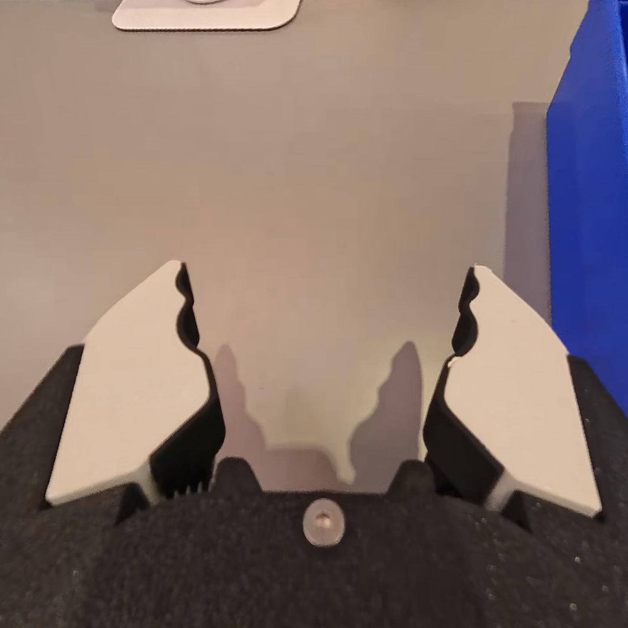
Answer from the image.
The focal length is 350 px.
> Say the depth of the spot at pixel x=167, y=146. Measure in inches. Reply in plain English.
I'd say 12.3 inches.
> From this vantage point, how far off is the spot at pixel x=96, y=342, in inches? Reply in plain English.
3.4 inches.
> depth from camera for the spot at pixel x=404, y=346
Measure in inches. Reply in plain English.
8.8 inches from the camera.
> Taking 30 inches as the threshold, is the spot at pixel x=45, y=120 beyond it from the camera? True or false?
False
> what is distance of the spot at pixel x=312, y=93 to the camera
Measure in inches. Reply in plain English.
About 12.2 inches from the camera.
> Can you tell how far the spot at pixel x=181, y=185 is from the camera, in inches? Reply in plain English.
Looks like 11.6 inches.
